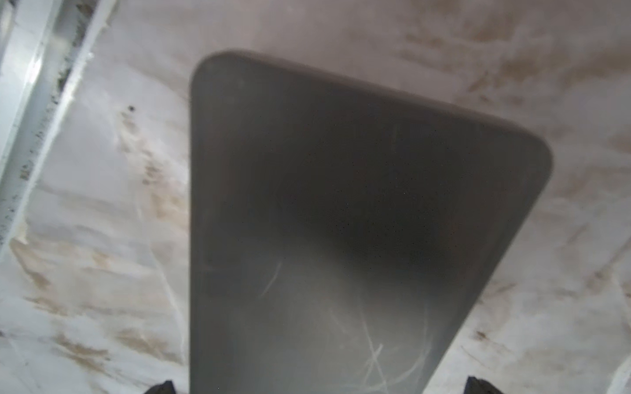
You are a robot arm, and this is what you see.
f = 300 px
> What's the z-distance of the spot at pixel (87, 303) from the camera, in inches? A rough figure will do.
4 in from the camera.
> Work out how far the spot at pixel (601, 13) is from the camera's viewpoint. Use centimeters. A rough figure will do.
About 7 cm.
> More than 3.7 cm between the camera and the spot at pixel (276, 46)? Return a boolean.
true
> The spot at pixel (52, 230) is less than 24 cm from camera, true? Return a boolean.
true
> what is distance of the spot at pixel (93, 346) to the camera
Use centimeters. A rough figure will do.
12 cm from the camera.
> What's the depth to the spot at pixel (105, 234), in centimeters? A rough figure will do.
10 cm from the camera.
